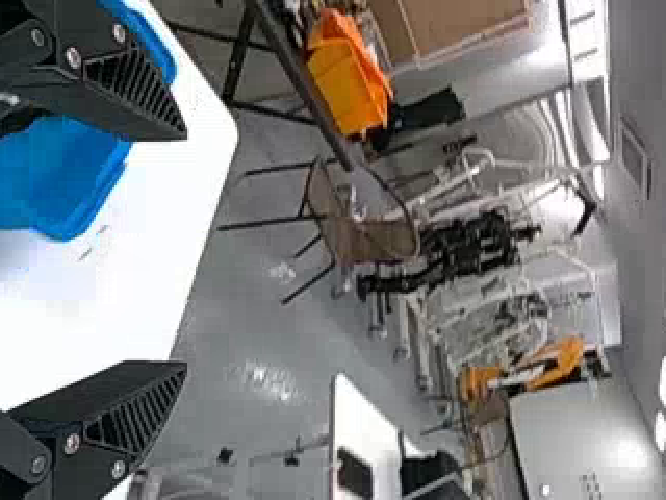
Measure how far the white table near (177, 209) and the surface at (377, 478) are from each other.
~0.84 m
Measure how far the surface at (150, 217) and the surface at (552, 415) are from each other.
~8.25 m
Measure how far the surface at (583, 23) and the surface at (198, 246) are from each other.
~4.31 m
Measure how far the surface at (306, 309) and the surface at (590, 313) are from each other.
~4.59 m
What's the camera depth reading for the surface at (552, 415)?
7.32 m from the camera.
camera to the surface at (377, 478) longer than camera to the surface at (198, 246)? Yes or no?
yes
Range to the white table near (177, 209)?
Somewhere near 0.61 m.
